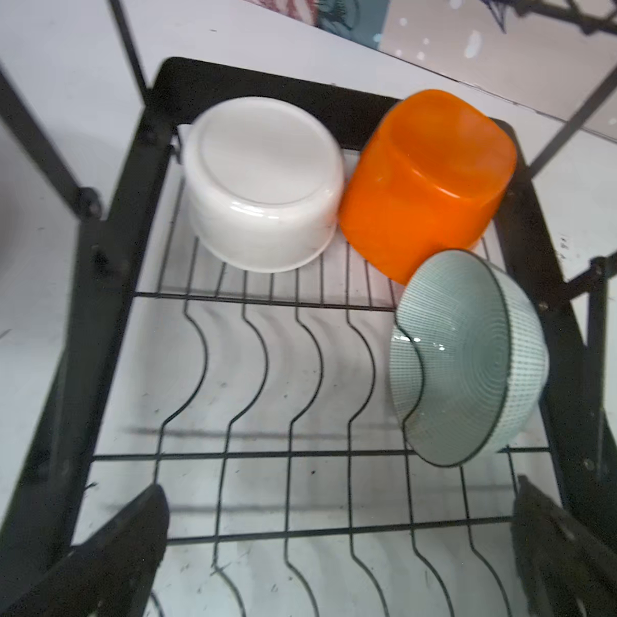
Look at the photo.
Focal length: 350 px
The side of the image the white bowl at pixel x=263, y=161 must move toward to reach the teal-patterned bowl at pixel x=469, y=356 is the right.
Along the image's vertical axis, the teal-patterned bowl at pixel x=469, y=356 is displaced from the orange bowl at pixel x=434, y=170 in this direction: down.
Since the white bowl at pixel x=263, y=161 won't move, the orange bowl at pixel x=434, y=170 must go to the left in the image to meet it.
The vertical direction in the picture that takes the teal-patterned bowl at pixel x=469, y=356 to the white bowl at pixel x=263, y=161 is up.
